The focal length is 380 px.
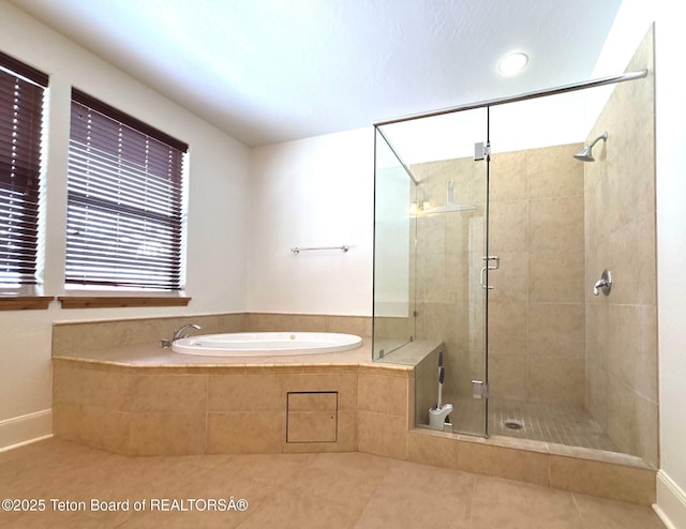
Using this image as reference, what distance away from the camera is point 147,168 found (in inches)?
112

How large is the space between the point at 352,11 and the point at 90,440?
2.72m

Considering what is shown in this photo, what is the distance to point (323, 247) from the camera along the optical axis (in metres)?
3.52

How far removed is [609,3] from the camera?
1912 mm

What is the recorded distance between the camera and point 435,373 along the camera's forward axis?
2246 millimetres

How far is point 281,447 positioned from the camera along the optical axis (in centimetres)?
198

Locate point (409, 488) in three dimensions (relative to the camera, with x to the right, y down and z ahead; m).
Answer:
(0.29, 0.99, 1.66)

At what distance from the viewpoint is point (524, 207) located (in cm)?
297

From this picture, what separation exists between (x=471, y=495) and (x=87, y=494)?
5.31ft

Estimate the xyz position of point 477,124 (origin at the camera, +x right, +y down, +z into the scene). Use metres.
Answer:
(0.79, -0.82, 2.22)

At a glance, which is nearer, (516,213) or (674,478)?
(674,478)

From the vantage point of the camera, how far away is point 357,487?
1657 millimetres

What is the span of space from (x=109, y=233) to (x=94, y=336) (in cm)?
69

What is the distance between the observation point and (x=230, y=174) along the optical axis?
143 inches

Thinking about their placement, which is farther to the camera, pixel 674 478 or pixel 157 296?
pixel 157 296

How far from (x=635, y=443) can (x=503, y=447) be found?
60cm

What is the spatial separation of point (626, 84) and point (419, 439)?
2.09 metres

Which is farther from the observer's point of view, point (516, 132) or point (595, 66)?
point (516, 132)

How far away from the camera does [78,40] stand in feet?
7.50

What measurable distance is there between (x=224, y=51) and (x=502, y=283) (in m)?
2.59

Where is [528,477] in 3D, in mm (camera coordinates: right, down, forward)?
(849, 971, 1720)

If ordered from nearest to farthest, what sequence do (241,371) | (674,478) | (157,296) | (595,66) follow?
(674,478)
(241,371)
(595,66)
(157,296)

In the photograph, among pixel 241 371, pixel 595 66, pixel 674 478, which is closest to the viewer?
pixel 674 478
